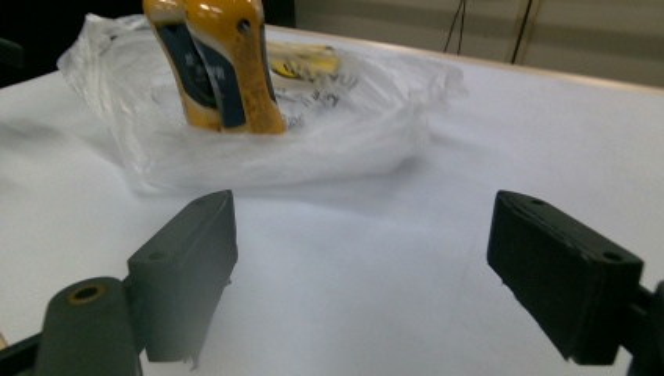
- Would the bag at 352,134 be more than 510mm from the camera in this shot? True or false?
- false
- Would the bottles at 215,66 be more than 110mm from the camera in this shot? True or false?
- true
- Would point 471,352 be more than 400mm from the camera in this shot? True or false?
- false
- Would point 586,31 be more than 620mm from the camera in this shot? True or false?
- true
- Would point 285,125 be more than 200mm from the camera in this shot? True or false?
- true
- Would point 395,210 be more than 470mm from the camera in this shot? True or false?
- false
